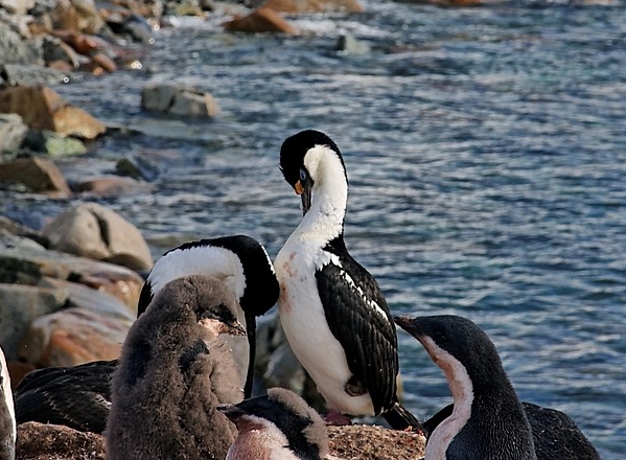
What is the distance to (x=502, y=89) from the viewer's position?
19226mm

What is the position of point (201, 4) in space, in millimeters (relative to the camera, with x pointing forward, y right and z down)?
(24373, -1940, -3908)

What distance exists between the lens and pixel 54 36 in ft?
69.0

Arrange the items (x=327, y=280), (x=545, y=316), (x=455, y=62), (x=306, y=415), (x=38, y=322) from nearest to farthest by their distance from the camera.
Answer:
1. (x=306, y=415)
2. (x=327, y=280)
3. (x=38, y=322)
4. (x=545, y=316)
5. (x=455, y=62)

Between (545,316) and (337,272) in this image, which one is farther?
(545,316)

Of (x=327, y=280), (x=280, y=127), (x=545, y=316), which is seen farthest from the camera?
(x=280, y=127)

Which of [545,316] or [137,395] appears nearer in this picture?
[137,395]

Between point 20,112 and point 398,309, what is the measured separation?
6.92 m

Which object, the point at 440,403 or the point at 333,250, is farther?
the point at 440,403

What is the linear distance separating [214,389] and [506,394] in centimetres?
106

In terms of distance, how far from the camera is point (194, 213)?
14.4m

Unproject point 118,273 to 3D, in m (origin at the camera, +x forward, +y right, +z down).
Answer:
(11.77, -1.63, 0.36)

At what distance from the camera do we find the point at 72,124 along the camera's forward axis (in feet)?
55.4

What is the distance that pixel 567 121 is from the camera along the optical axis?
17.4 metres

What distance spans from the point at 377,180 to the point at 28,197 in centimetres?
379

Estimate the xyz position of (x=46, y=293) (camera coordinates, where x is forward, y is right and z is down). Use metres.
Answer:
(10.18, -1.93, 0.46)

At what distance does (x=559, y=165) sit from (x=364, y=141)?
248 cm

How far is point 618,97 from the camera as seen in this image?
728 inches

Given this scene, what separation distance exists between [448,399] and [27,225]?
5.40 m

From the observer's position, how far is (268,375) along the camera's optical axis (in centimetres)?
910

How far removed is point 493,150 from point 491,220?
249cm

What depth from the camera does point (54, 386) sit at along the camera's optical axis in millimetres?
6733

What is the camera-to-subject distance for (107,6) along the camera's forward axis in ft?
75.7
